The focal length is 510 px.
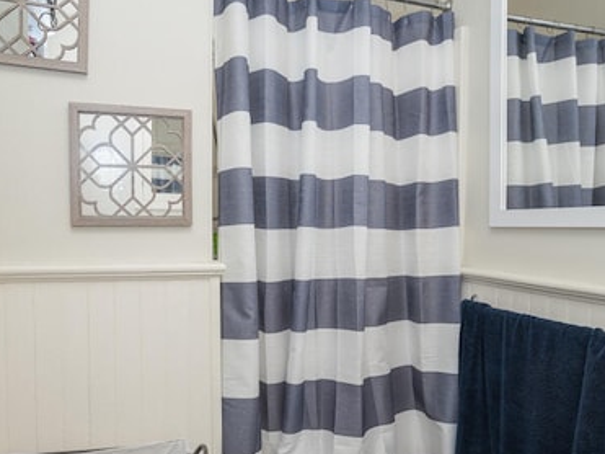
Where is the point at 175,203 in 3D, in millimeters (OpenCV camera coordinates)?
(-340, -60, 1387)

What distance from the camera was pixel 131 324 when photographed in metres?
1.35

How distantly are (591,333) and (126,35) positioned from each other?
1.37 m

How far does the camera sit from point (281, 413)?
5.13ft

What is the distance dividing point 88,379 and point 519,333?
1.17 metres

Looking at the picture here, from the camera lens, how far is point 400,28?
174 cm

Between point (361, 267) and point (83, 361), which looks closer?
point (83, 361)

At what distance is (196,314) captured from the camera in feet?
4.58

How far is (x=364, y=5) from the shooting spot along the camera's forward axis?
1.65m

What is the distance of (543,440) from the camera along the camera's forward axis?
4.25 ft

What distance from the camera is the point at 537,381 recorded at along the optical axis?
1.33 meters

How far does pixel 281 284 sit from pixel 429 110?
0.76 metres

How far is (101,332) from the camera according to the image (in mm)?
1323

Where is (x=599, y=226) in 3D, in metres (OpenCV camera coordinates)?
(0.73, 0.00, 1.26)

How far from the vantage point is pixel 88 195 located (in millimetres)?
1316

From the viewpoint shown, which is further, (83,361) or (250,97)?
(250,97)

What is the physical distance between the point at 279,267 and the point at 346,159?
0.39 meters

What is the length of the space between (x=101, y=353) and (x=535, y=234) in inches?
48.8

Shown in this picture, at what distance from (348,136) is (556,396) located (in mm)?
936

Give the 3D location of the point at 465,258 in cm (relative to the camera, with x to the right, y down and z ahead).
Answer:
(55, 11, 172)

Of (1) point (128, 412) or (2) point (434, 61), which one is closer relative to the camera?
(1) point (128, 412)
